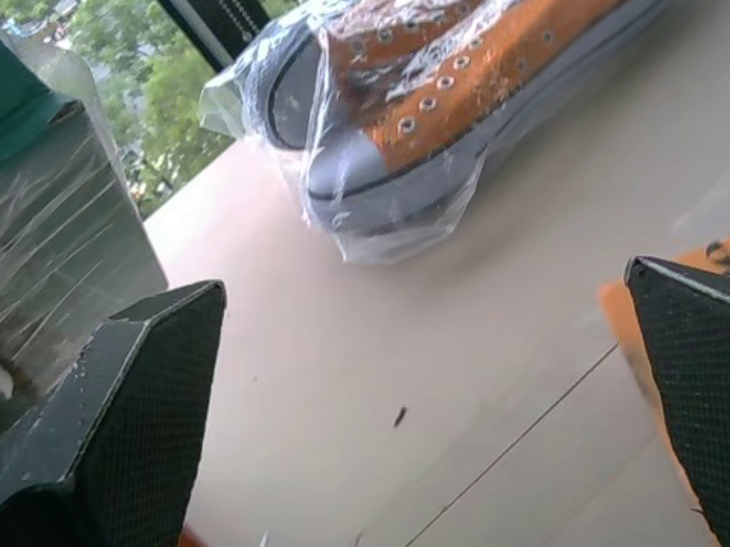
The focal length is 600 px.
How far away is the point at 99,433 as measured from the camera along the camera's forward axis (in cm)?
6.1

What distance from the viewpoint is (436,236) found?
308mm

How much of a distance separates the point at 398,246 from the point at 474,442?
4.61 inches

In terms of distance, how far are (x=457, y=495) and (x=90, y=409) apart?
18.1cm

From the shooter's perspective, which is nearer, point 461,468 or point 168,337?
point 168,337

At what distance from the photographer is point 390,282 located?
0.315 m

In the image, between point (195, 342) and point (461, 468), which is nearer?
point (195, 342)

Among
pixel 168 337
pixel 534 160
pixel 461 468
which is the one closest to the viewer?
pixel 168 337

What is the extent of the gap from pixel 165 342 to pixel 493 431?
0.580ft

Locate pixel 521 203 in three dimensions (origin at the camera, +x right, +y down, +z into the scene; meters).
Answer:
(0.078, -0.035, 0.297)

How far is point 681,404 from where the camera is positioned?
8.6cm

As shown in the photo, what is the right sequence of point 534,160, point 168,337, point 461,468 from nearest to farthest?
point 168,337 → point 461,468 → point 534,160

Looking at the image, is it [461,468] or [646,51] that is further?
[646,51]

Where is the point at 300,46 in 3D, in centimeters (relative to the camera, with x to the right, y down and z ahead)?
(-3.1, -11.2, 29.4)

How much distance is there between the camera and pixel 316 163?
0.931 feet

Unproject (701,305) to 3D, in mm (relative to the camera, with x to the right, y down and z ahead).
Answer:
(45, 4, 80)

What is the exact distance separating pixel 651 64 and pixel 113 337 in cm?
31.8

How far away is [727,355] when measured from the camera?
74 millimetres

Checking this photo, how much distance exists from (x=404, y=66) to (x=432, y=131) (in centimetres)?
4.3

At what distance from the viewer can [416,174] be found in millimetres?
273

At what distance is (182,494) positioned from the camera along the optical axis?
8.0cm

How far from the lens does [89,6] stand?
33.69 inches
